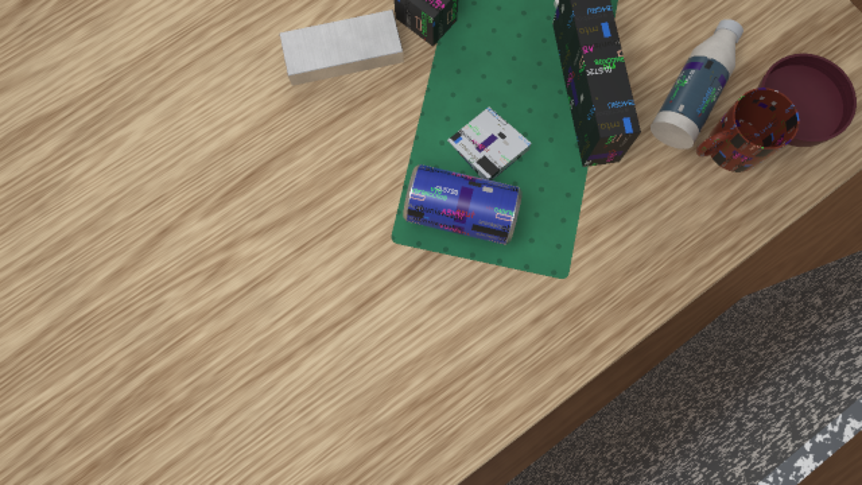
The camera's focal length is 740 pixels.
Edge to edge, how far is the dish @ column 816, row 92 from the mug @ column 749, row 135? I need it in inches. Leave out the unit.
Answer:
0.2
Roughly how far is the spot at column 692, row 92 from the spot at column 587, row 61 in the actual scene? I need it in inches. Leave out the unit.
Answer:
5.3
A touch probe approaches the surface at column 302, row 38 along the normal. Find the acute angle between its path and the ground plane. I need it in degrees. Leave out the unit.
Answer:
90
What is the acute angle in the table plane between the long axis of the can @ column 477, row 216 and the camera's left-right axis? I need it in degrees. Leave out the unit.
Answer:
14
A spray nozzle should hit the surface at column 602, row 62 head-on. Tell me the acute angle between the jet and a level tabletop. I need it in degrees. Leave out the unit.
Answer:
90
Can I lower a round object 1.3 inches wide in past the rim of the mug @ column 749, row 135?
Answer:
Yes.
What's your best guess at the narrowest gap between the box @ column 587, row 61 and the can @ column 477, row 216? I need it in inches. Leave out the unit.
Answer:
3.4
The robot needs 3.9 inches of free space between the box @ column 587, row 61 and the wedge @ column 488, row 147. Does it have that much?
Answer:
No.
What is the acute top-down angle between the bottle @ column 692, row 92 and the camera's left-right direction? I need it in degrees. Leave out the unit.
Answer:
59
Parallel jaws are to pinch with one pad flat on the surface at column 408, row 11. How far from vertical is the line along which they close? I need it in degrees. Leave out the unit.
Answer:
90
